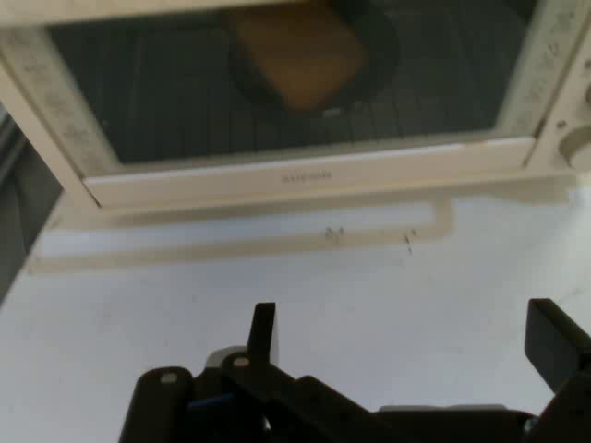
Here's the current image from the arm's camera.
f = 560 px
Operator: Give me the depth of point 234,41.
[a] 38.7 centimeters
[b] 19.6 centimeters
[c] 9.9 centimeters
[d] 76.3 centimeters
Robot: a
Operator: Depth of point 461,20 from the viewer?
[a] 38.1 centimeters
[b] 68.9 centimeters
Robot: a
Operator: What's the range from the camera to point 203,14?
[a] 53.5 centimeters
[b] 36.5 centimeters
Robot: b
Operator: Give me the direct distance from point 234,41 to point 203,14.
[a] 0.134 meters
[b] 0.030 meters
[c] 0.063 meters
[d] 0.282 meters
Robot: b
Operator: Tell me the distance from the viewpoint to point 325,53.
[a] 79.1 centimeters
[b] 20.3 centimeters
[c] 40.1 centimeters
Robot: c
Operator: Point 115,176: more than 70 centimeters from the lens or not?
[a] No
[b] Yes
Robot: a
